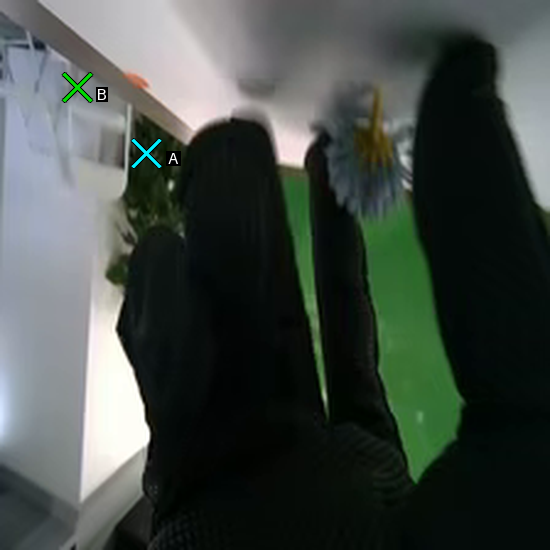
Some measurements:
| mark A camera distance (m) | 2.33 |
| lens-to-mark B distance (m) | 2.07 |
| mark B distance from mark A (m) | 0.52 |
